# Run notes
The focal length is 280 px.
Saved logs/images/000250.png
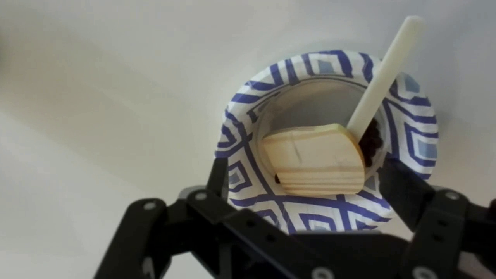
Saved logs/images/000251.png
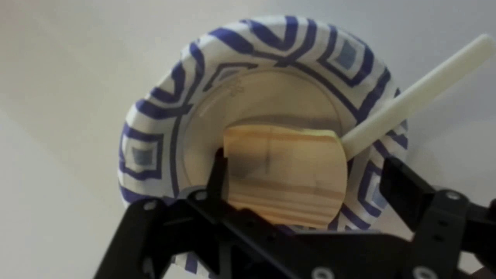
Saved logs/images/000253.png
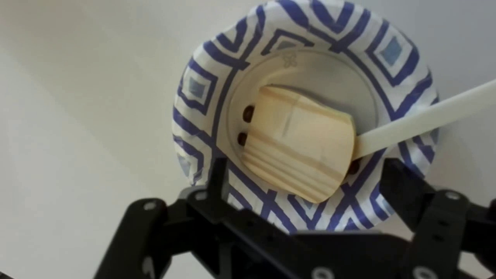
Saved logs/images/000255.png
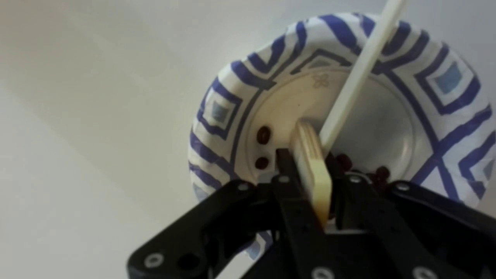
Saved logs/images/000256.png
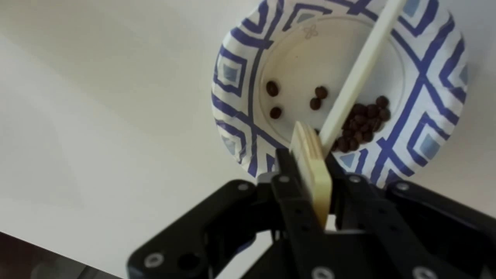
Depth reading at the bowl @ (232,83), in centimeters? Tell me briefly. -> It's 18.1 centimetres away.
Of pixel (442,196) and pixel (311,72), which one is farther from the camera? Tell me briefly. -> Pixel (311,72), by depth.
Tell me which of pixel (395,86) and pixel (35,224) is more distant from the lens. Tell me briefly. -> The farther one is pixel (35,224).
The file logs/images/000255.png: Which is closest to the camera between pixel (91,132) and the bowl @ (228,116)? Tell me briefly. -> The bowl @ (228,116) is nearer the lens.
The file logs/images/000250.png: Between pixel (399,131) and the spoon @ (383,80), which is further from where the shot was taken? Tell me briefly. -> That would be pixel (399,131).
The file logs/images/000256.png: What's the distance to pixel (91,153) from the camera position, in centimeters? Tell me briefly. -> Pixel (91,153) sits about 26.1 centimetres away.
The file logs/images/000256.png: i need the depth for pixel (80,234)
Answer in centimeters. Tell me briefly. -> Close to 32.1 centimetres.
